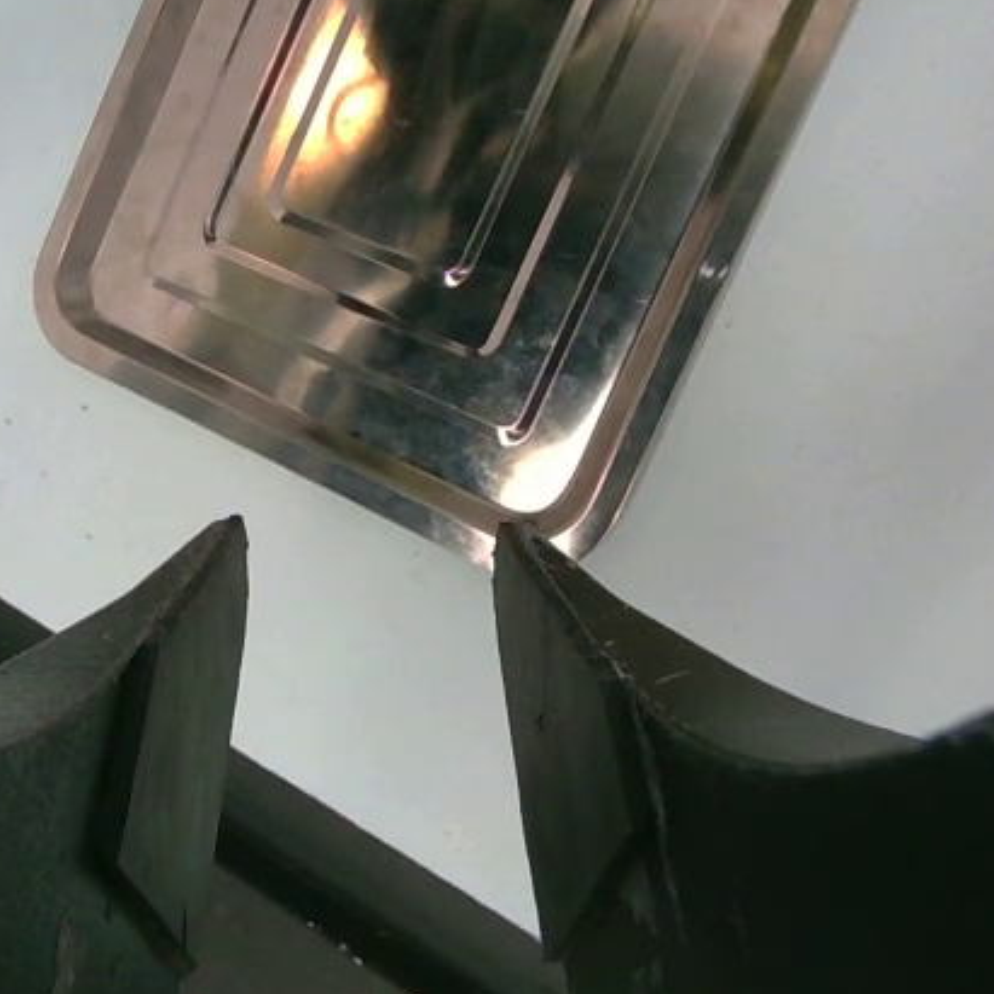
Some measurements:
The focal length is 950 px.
Does reaching the metal tray @ (409,238) mean moving the hand left or right?
[A] right
[B] left
Answer: [A]
Along the approach direction, how far is the metal tray @ (409,238) past the fingertips?
[A] 31 cm
[B] 20 cm
Answer: [B]
